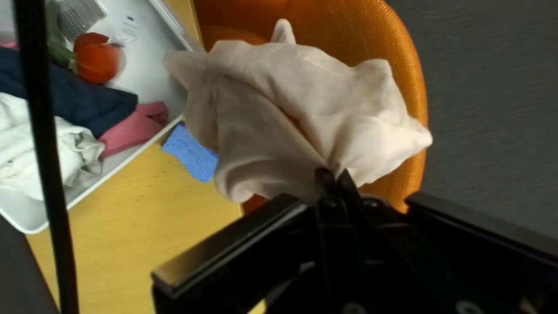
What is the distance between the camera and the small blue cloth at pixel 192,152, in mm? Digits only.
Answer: 585
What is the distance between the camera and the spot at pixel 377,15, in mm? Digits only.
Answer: 518
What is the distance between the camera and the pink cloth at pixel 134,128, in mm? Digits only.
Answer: 546
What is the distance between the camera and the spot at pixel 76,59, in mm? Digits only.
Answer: 497
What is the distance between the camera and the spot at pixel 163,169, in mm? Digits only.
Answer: 620
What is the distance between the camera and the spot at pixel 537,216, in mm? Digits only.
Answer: 1504
